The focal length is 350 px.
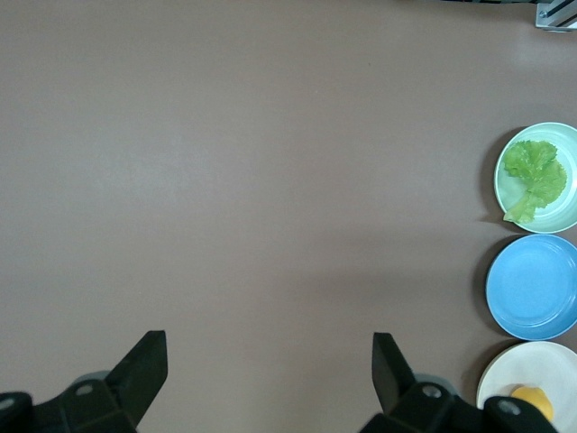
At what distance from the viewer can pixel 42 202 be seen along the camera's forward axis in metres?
0.596

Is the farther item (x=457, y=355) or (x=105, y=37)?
(x=457, y=355)

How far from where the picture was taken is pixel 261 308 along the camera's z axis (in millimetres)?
628

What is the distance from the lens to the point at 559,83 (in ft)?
2.091

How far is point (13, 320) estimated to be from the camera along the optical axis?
23.81 inches

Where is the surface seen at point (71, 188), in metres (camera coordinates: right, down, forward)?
(-0.379, -0.054, 0.598)

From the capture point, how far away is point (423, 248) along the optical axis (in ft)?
2.097

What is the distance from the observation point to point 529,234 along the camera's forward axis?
0.650 metres

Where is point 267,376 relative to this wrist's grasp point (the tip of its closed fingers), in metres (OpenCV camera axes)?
(-0.034, 0.223, 0.471)

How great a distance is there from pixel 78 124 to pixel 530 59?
0.811 meters

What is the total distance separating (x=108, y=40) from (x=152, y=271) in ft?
1.321

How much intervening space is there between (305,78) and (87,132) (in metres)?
0.386

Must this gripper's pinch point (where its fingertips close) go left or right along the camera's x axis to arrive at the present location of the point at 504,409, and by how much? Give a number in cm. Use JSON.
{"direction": "right", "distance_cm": 6.8}

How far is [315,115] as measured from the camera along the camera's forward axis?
615mm

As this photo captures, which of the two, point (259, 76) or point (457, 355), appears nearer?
point (259, 76)

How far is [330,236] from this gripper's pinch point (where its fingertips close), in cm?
47.1

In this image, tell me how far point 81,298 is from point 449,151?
0.707 m

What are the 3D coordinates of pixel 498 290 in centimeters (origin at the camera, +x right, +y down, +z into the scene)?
(38.0, 12.8, 63.7)

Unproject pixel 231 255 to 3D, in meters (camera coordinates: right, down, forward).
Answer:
(-0.106, 0.062, 0.619)

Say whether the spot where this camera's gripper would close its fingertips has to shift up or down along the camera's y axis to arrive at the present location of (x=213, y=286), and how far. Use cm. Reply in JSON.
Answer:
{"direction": "down", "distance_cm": 5.5}

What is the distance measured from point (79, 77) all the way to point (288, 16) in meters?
0.371

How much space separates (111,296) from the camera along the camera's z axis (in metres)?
0.612

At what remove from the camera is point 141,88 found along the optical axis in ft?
1.952

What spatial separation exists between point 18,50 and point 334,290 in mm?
675
